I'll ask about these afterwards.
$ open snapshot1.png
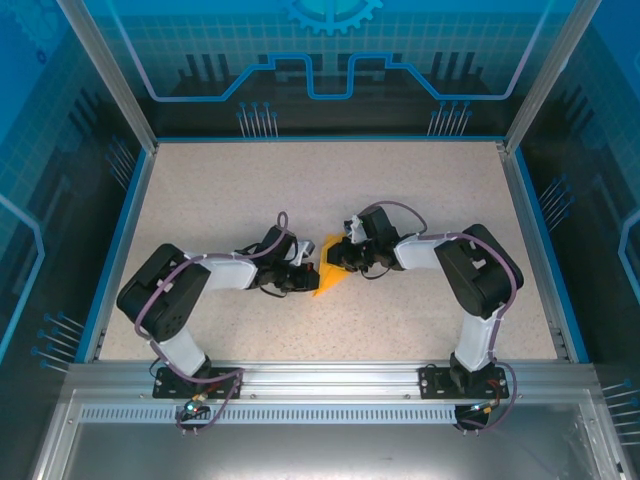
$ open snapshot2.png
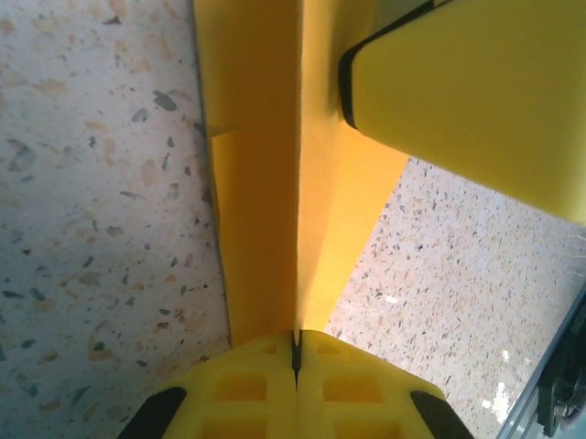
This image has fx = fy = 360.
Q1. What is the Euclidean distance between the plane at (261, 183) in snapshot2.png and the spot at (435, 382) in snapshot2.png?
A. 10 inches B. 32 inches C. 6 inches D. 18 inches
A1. C.

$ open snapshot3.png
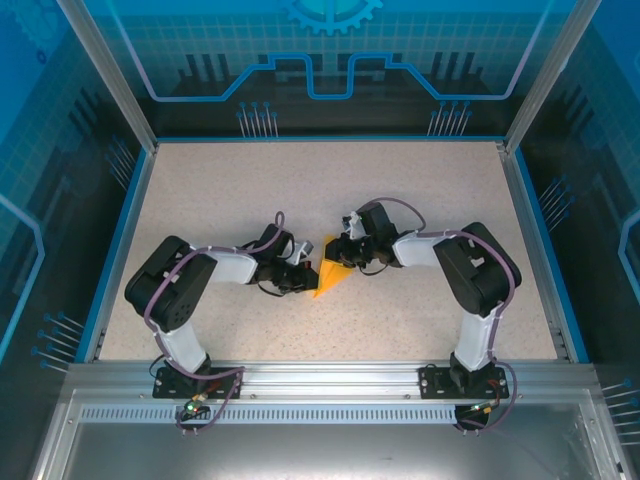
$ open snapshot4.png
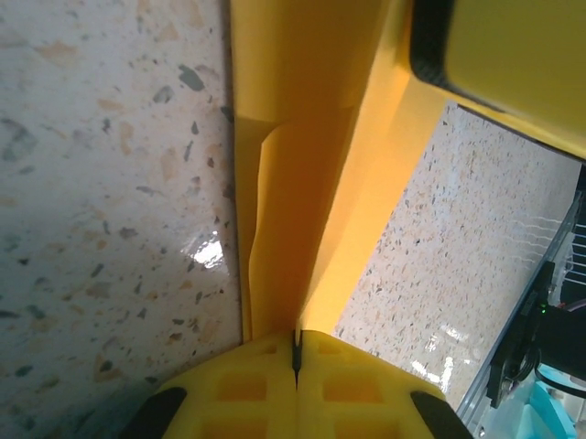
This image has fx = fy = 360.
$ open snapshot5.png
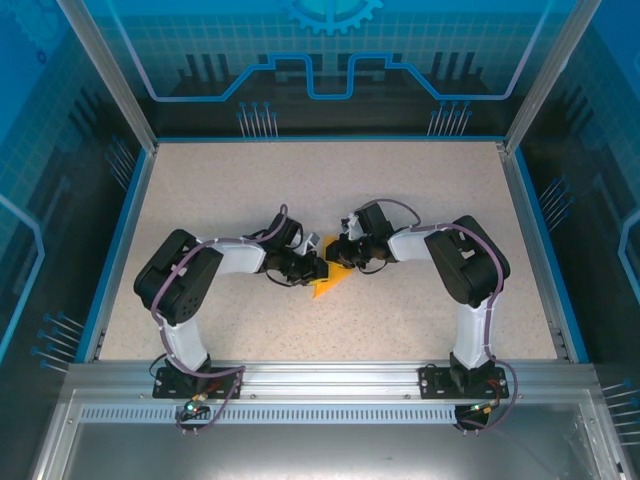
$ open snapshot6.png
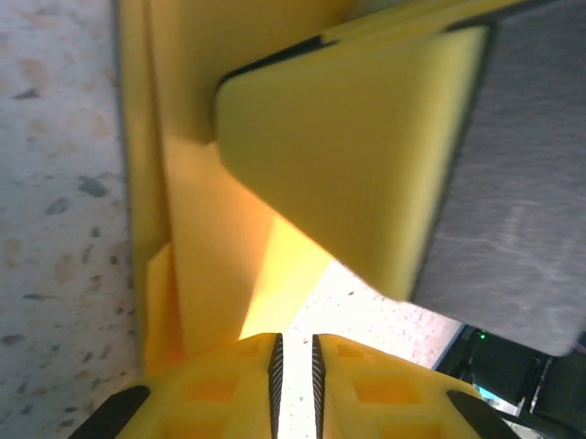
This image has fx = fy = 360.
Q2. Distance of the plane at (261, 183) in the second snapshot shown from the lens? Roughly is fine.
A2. 3 inches

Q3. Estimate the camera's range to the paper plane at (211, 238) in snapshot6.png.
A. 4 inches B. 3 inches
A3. B.

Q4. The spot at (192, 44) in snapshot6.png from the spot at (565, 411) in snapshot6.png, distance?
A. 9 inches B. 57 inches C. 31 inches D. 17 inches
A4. D.

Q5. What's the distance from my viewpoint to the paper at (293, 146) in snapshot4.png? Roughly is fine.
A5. 3 inches

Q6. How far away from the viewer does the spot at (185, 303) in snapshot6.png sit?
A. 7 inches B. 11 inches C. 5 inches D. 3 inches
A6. D.

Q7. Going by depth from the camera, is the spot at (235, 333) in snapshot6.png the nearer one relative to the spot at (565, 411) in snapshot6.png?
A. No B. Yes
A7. B.

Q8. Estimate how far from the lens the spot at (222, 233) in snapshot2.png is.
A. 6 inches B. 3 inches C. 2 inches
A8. B.

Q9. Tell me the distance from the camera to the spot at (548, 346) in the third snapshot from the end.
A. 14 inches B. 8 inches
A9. A.

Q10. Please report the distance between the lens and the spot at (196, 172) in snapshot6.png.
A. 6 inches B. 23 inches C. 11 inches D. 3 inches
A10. D.

